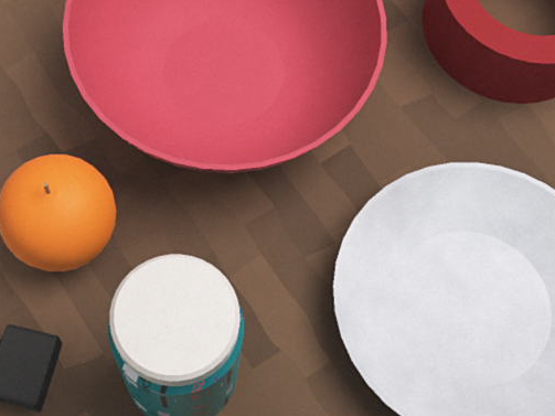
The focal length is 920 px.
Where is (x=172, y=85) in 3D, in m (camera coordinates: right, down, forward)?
(-0.064, -0.075, 0.558)

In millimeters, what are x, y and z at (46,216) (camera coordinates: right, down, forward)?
(-118, 5, 465)

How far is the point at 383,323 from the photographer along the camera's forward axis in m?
0.508

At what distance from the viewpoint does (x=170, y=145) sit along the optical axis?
1.728 feet

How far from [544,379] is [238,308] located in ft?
0.656

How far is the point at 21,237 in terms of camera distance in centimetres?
46.9

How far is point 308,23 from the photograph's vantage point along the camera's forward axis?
0.570 m

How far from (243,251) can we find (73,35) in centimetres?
15.6

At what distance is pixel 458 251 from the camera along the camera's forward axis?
1.741 feet

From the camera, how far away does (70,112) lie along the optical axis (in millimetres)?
551

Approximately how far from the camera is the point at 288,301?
517mm

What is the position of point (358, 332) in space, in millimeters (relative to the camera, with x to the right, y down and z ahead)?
(43, 67, 494)

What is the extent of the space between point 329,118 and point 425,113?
2.87 inches

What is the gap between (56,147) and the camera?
542mm

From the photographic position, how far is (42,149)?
0.540 m

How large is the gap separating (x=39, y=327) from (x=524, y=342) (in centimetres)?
26.7
